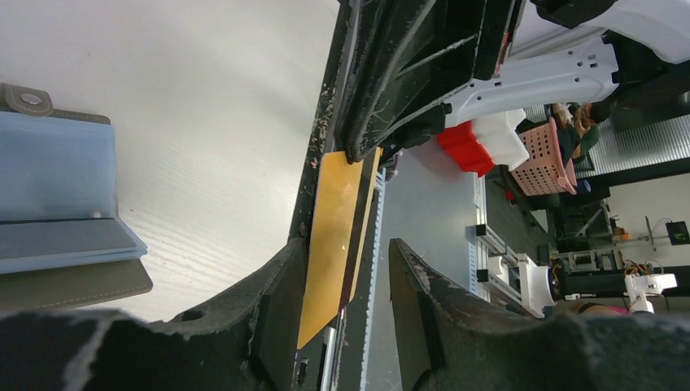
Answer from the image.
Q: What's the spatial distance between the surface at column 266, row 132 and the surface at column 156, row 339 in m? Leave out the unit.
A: 0.391
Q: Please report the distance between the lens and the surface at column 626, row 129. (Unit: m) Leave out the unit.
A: 3.260
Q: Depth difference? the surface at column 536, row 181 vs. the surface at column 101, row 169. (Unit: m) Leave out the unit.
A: 1.005
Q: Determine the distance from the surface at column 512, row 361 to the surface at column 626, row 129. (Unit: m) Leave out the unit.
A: 4.170
